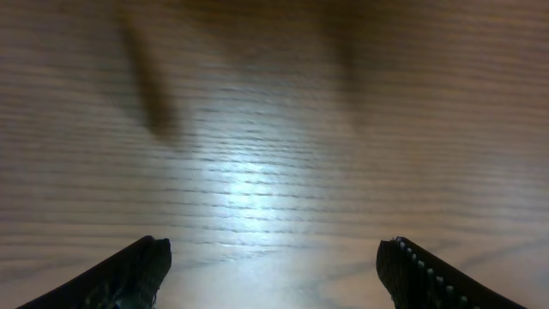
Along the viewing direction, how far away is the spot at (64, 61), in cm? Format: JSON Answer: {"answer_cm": 10.1}
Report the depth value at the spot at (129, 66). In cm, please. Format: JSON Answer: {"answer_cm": 10.5}
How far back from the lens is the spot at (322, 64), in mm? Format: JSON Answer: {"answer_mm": 114}
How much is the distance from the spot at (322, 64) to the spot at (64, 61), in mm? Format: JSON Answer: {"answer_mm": 97}
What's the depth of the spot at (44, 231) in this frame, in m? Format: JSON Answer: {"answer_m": 0.134}
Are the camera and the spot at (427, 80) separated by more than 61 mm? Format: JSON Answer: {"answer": true}
